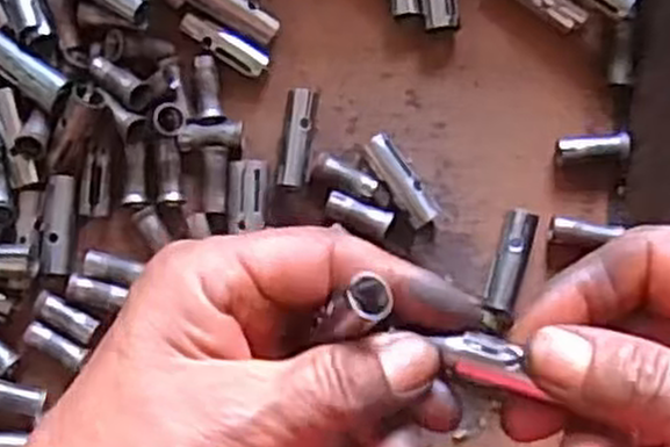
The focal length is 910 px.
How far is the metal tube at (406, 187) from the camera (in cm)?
33.6
